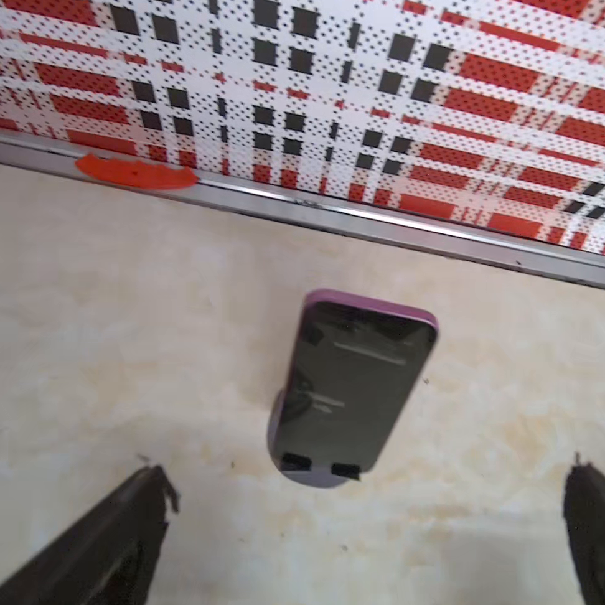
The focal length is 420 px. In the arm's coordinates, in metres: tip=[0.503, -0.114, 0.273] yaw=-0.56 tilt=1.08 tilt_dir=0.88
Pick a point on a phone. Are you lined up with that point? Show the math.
Phone: pixel (366, 341)
Going straight down, the gripper lands at: (279, 542)
Offset right in the picture ≈ 0.024 m
Offset up in the picture ≈ 0.075 m
Picture right, in the arm's axes = (cos(yaw), sin(yaw)) = (cos(-0.56), sin(-0.56)) = (0.847, -0.531)
Picture up, in the arm's axes = (-sin(yaw), cos(yaw)) = (0.531, 0.847)
Move = offset right × picture right + offset up × picture up = 0.024 × (0.847, -0.531) + 0.075 × (0.531, 0.847) = (0.060, 0.051) m
Target = tip + move = (0.503, -0.114) + (0.060, 0.051) = (0.563, -0.063) m
Distance to move = √(0.060² + 0.051²) = 0.079 m
Lined up (within 0.02 m)? 0.079 ≥ 0.02, so no
